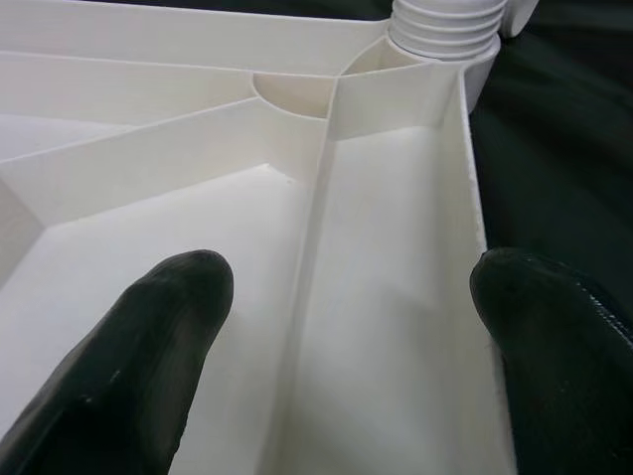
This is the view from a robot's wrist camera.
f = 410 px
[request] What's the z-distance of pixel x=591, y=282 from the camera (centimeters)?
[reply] 7.0 cm
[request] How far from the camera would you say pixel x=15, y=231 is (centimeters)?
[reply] 16.6 cm
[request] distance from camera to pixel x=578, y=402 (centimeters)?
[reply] 6.4 cm
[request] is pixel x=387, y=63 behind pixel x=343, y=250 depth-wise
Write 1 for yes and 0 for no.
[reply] 1
